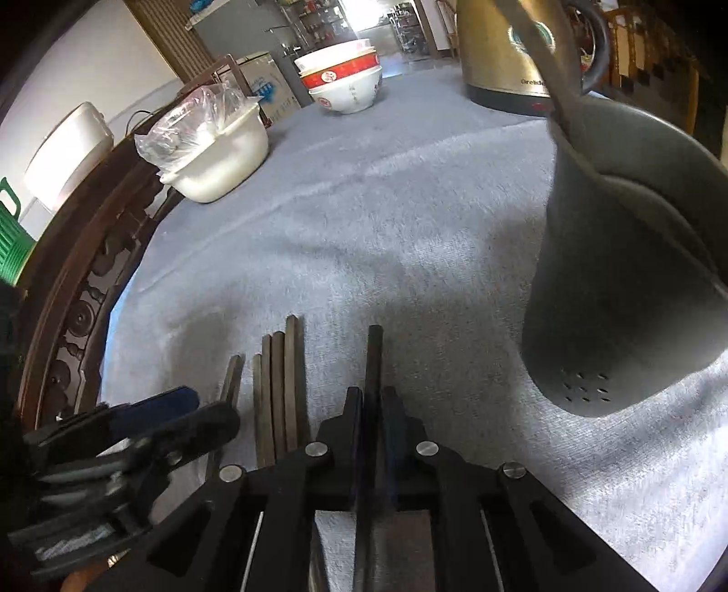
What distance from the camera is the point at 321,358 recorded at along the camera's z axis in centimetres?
14.7

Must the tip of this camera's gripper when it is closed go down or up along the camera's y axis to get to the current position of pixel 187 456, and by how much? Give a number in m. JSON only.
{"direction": "down", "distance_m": 0.018}

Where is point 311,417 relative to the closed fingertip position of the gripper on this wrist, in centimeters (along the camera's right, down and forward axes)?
(-2.9, 1.1, 0.3)

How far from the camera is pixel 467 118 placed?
0.226 m

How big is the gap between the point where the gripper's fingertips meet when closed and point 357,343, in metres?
0.030

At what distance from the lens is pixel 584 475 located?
0.248 feet

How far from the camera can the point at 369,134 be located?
0.265m

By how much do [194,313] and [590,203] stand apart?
10.33 inches

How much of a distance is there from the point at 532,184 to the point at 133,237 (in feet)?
1.963

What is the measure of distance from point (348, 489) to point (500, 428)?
6.9 centimetres

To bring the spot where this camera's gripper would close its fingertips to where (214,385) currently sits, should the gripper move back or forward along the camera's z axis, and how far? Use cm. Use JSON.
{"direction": "forward", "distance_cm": 3.5}

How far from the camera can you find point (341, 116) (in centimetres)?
33.6

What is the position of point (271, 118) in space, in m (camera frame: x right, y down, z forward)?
(-0.631, -1.333, 1.403)

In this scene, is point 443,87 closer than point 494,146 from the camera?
No

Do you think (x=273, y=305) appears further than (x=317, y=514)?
Yes

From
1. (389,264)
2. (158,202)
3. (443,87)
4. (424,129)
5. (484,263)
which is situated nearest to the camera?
(484,263)

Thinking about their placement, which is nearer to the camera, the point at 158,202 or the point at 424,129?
the point at 424,129

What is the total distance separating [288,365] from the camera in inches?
5.66

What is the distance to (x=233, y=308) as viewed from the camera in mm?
194

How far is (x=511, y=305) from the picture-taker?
124mm

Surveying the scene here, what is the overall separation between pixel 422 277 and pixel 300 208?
5.51 inches

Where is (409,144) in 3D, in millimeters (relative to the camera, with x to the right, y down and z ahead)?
(39, -168, 226)

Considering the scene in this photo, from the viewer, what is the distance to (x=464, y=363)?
0.391 feet

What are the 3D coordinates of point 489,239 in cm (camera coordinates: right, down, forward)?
(7.0, -4.8, 14.6)

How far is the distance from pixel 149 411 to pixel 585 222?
169 millimetres

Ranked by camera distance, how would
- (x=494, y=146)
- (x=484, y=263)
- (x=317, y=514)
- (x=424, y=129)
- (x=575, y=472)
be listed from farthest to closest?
(x=424, y=129), (x=494, y=146), (x=484, y=263), (x=317, y=514), (x=575, y=472)

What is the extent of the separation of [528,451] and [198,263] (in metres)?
0.315
